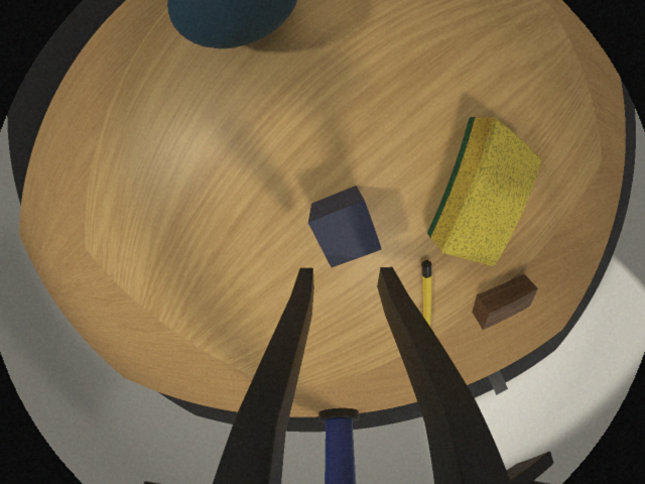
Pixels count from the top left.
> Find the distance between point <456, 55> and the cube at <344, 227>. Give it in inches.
About 5.6 inches
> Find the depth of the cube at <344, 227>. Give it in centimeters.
About 11.1 centimeters
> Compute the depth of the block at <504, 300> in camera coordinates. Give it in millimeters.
About 157 millimeters
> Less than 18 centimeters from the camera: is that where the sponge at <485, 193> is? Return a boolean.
True
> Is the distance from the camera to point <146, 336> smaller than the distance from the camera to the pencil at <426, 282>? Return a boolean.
False
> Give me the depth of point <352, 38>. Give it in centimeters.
About 8.4 centimeters
